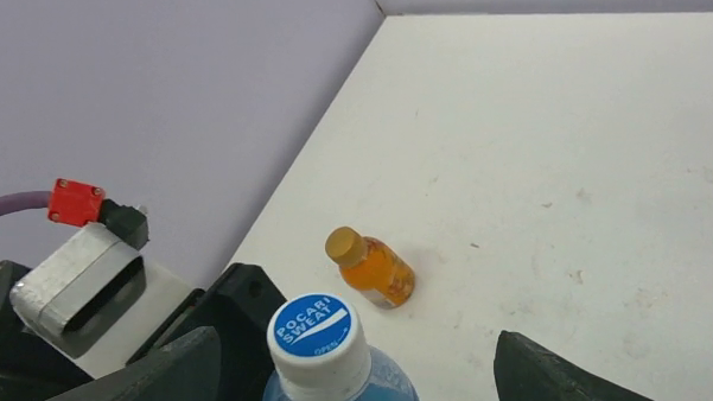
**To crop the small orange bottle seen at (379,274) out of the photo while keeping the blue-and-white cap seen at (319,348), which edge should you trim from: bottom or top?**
top

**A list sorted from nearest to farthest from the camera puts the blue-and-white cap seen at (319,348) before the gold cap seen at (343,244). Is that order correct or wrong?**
correct

